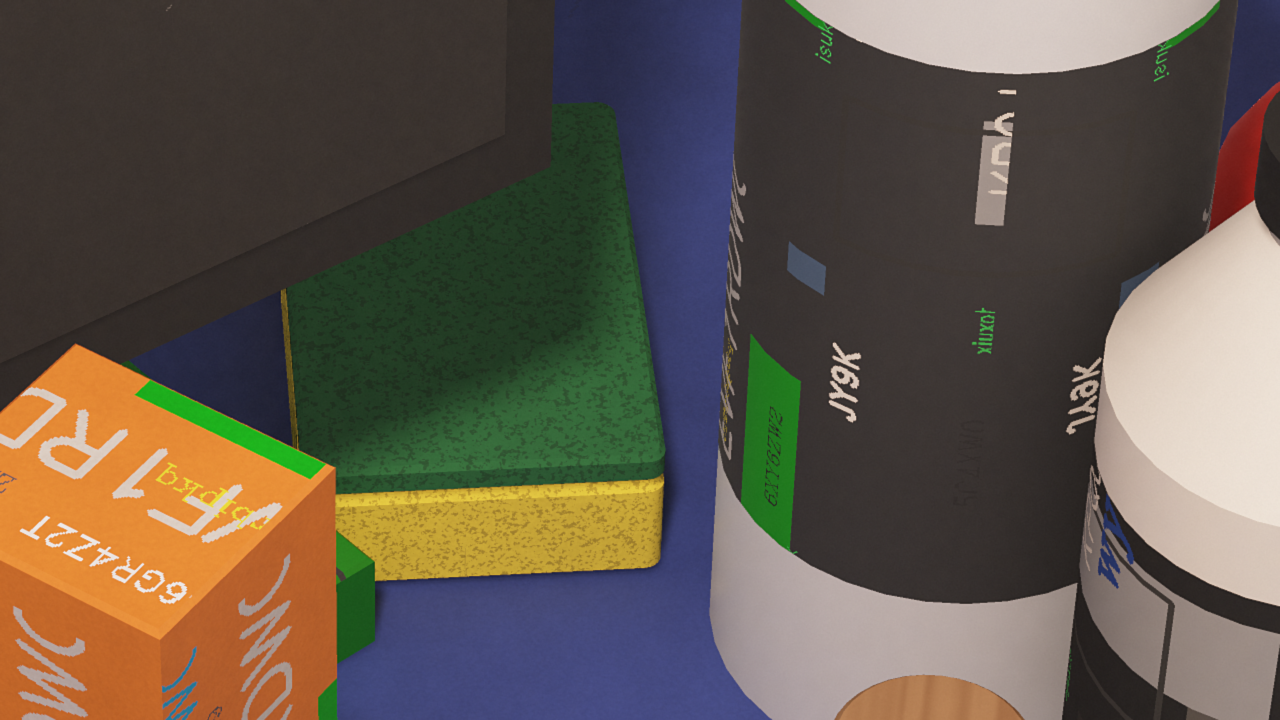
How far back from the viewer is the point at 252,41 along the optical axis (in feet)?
2.626

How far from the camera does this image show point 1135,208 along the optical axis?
2.859ft

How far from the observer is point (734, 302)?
2.998 ft

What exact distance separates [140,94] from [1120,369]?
0.158m

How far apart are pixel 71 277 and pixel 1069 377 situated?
16.9 cm

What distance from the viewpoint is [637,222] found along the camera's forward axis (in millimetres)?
1046

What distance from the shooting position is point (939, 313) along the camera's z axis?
0.877 metres

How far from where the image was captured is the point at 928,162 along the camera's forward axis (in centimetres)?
85.8

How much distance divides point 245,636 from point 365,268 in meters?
0.273

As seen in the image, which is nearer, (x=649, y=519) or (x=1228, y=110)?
(x=649, y=519)

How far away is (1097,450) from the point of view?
2.837ft

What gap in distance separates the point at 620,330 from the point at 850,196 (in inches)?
4.74

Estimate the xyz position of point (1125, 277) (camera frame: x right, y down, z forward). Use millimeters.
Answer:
(75, -13, 881)

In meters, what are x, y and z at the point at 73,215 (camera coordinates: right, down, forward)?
(-0.079, -0.020, 0.798)

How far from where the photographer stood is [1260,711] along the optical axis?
858 millimetres

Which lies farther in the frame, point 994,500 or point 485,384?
point 485,384

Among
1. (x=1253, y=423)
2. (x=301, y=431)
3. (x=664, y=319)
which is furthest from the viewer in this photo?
(x=664, y=319)
